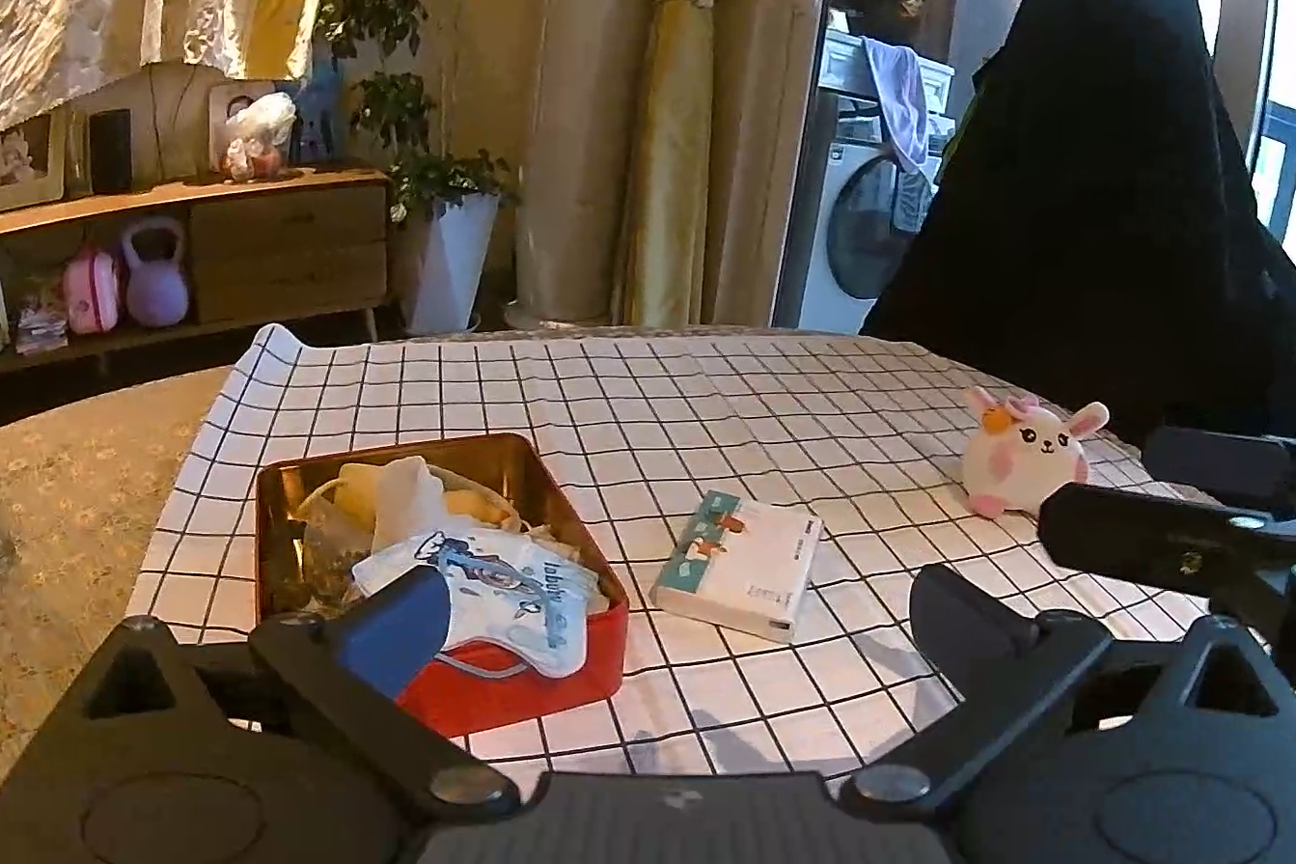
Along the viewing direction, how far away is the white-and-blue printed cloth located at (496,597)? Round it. 0.31 meters
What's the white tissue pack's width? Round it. 0.09 meters
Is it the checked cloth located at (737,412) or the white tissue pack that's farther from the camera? the checked cloth
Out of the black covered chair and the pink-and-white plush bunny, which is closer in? the pink-and-white plush bunny
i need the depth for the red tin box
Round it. 0.32 meters
